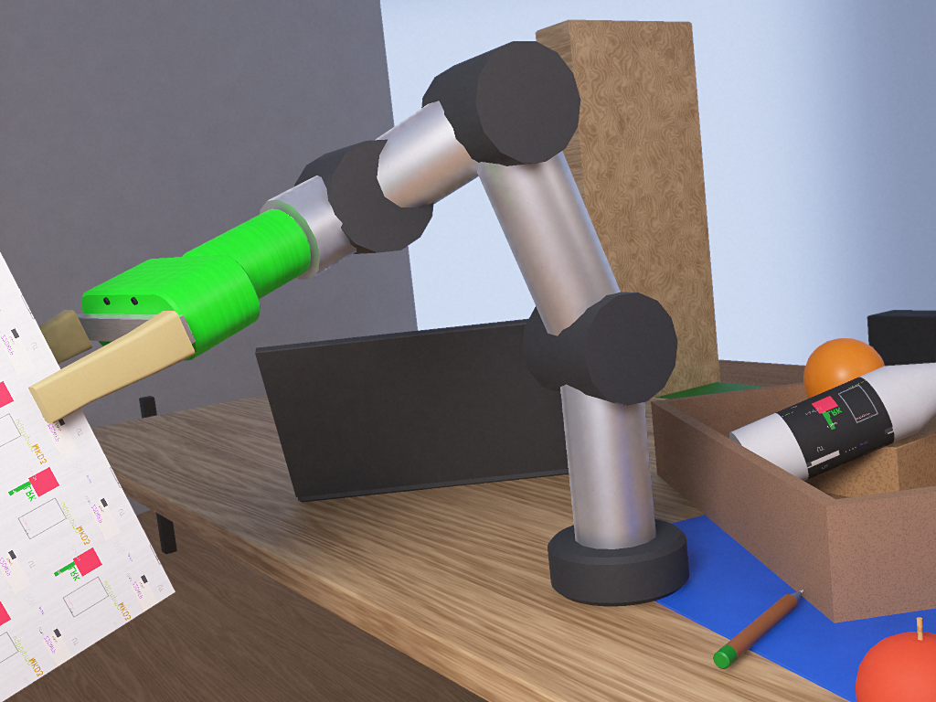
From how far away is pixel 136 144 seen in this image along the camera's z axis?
4.50m

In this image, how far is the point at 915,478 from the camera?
0.86 meters

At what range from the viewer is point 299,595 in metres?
3.22

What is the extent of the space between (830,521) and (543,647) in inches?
7.70

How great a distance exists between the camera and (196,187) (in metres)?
4.79

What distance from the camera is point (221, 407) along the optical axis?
1.81 m

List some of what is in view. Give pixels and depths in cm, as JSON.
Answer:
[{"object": "laptop", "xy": [411, 411], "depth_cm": 102.9}]

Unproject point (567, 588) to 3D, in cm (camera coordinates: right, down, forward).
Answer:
(6.9, 16.6, 73.0)

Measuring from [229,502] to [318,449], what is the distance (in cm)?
14.8

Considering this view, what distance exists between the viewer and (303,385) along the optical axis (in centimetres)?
100.1

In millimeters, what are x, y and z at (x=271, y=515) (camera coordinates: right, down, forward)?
(-199, 167, 1057)

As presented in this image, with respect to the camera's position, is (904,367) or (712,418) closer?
(904,367)

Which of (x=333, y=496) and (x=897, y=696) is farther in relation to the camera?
(x=333, y=496)

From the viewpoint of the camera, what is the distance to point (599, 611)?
28.12 inches

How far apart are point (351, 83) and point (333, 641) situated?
3.77 meters

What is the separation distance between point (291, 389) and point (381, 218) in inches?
13.59

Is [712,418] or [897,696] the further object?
[712,418]

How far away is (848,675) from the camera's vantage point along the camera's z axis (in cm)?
57.9
